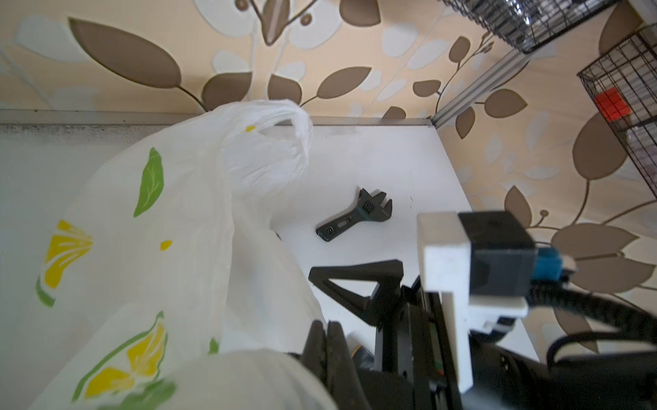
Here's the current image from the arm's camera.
The picture puts the surface at (574, 48) at a depth of 49 cm.
The picture puts the surface at (351, 50) at a depth of 39 cm.
The picture puts the surface at (99, 132) at a depth of 32 cm.
The picture puts the surface at (369, 302) at a depth of 21 cm.
The picture puts the surface at (307, 199) at a depth of 43 cm.
